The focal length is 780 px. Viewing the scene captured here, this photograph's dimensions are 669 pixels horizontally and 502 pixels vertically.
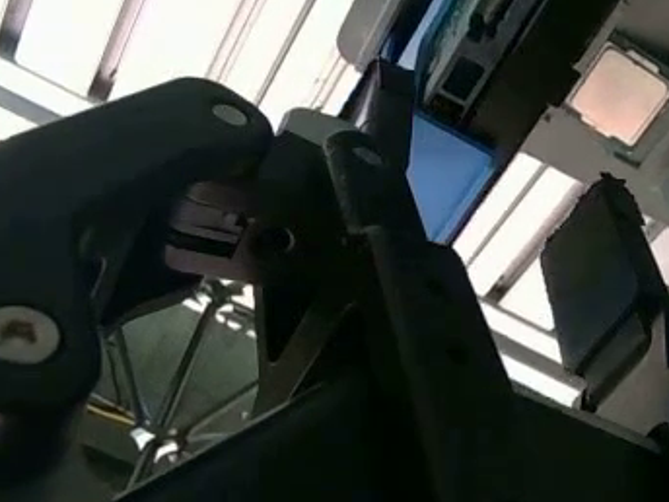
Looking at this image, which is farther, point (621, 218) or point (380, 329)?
point (621, 218)

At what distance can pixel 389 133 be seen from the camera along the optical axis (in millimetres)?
128

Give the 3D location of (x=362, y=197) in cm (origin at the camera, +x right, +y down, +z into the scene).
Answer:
(0.4, -0.7, 10.5)

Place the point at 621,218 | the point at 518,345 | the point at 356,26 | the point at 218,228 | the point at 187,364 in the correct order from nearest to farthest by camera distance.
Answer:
the point at 218,228 → the point at 621,218 → the point at 356,26 → the point at 518,345 → the point at 187,364

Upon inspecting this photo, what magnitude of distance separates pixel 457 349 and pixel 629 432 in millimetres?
28

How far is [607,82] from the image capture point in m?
0.284

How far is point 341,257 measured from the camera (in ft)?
0.323

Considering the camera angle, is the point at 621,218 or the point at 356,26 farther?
the point at 356,26

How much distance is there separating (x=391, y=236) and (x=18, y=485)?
46 millimetres

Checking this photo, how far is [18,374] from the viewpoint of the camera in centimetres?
6.6

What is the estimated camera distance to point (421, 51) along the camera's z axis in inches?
6.73

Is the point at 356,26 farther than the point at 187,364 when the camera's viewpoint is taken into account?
No

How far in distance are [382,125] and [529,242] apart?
0.777 feet

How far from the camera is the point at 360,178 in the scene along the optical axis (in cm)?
10.8

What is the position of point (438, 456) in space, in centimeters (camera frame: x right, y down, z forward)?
(0.9, 1.8, 6.9)

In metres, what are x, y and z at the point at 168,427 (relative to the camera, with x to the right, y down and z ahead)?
(-0.243, 0.261, 1.211)

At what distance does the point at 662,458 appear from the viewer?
89 millimetres

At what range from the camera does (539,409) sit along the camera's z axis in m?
0.088

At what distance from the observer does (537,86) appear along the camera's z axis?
0.146m

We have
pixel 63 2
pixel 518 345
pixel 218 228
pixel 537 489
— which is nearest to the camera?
pixel 537 489

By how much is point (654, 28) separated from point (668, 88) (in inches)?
0.92

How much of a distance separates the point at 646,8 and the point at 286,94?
5.84 inches

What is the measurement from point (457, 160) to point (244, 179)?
0.200ft
